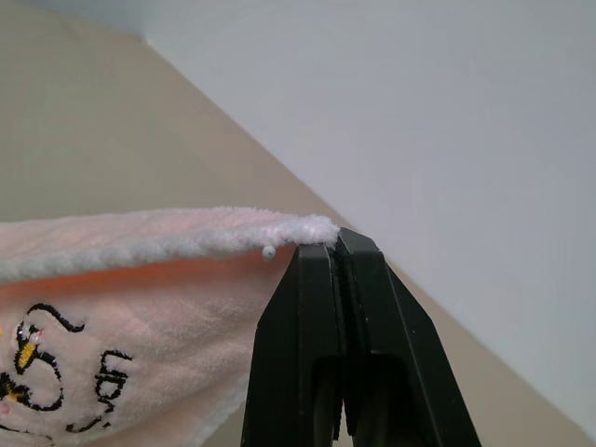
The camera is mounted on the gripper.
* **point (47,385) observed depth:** 115 mm
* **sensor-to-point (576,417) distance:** 528 mm
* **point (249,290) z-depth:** 105 mm
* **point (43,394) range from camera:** 116 mm
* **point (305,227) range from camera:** 91 mm
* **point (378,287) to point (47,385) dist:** 111 mm
